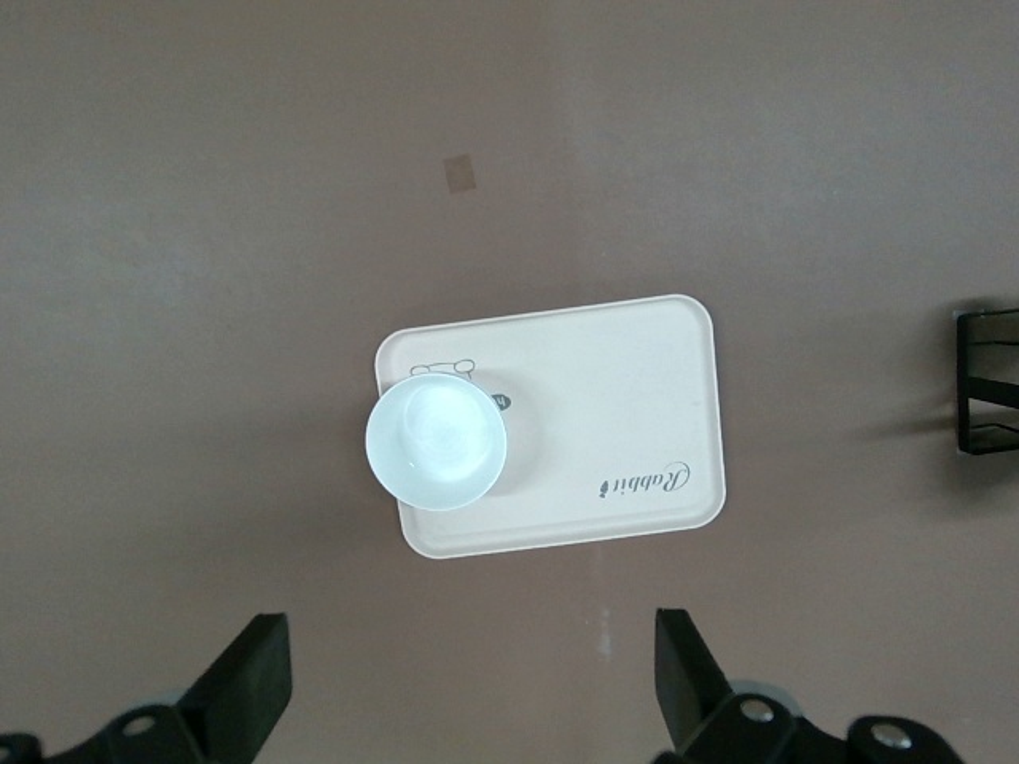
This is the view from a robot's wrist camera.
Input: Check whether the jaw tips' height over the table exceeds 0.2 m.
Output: Yep.
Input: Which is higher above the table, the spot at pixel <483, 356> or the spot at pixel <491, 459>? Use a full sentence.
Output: The one that's higher is the spot at pixel <491, 459>.
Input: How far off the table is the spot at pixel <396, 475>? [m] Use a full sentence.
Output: Relative to the table, the height of the spot at pixel <396, 475> is 0.037 m.
